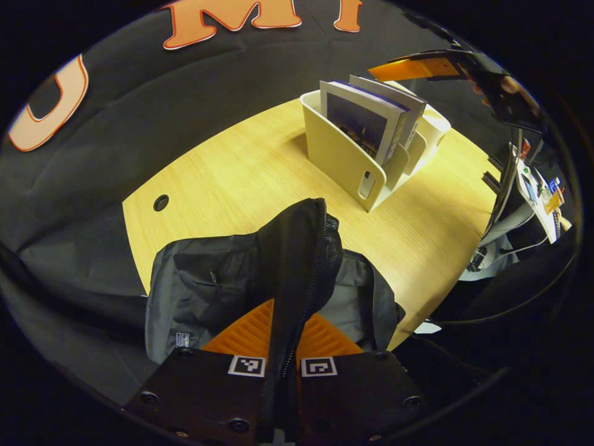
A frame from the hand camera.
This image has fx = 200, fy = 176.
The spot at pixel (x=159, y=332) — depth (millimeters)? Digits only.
218
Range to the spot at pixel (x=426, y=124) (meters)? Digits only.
0.341
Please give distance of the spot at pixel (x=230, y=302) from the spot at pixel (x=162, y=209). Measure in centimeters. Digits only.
37.0
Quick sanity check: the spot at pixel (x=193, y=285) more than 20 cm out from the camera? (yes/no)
yes
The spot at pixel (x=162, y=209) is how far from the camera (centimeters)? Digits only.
45.1
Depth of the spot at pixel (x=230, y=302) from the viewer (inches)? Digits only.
10.7
